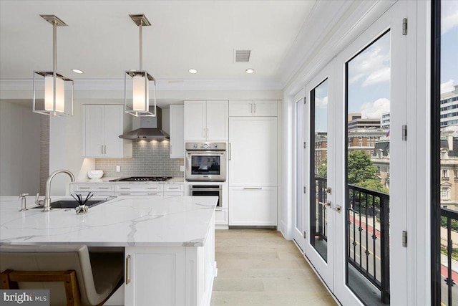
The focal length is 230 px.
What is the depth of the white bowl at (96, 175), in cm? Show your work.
Edge pixels: (87, 174), (103, 174)
Actual size ~ 31.5 cm
Size in pixels = 103 - 87 = 16 px
Distance from the camera = focal length * actual size / size in pixels = 230 * 31.5 / 16 = 452.8 cm
